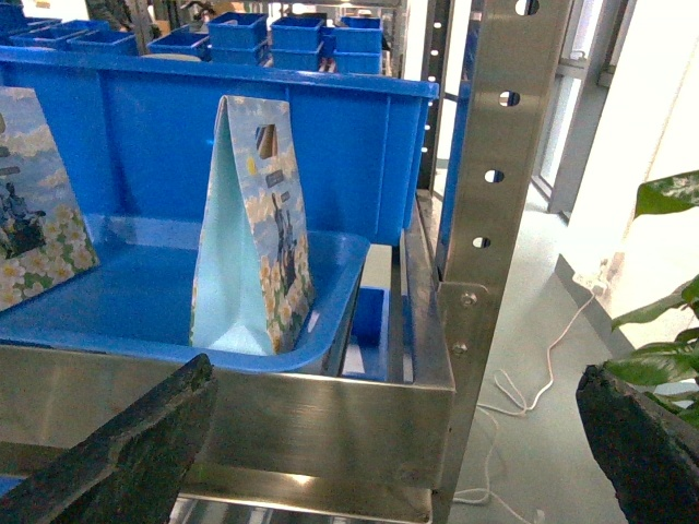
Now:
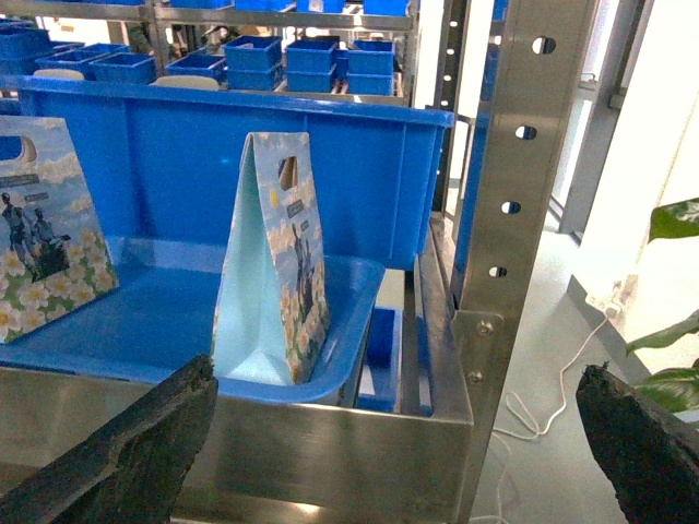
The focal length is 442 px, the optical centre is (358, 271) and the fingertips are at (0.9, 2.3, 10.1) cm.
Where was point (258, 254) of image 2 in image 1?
[236, 224]
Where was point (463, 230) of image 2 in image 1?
[447, 202]
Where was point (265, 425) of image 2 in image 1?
[247, 395]
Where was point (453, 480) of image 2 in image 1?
[436, 447]
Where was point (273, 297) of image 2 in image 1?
[252, 267]
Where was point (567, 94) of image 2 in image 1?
[551, 57]
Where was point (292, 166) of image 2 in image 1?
[272, 136]
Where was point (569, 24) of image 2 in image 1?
out of view
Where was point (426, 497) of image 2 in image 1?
[410, 464]
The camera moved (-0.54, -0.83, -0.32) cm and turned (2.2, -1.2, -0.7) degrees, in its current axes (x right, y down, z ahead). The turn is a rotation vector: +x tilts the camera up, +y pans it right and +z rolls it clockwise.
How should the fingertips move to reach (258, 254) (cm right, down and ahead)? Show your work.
Match in image 1: (236, 224)
Lens distortion: small, but the point shifts too little to triangulate reliably
Depth ≈ 24.7 cm
Right of the camera = (x - centre x) · depth / focal length = (258 - 358) · 24.7 / 442 = -5.6 cm
Down from the camera = (y - centre y) · depth / focal length = (254 - 271) · 24.7 / 442 = -0.9 cm
From the fingertips = (right, down, depth) - fingertips = (-5.6, -0.9, 24.7) - (0.9, 2.3, 10.1) = (-6.5, -3.2, 14.6) cm
If I closed now, would that point be between the fingertips? no
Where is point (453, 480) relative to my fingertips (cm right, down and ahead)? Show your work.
Match in image 1: (436, 447)
Lens distortion: small, but the point shifts too little to triangulate reliably
Depth ≈ 23.8 cm
Right of the camera = (x - centre x) · depth / focal length = (453 - 358) · 23.8 / 442 = 5.1 cm
Down from the camera = (y - centre y) · depth / focal length = (480 - 271) · 23.8 / 442 = 11.3 cm
From the fingertips = (right, down, depth) - fingertips = (5.1, 11.3, 23.8) - (0.9, 2.3, 10.1) = (4.2, 9.0, 13.7) cm
If I closed now, would that point be between the fingertips? no
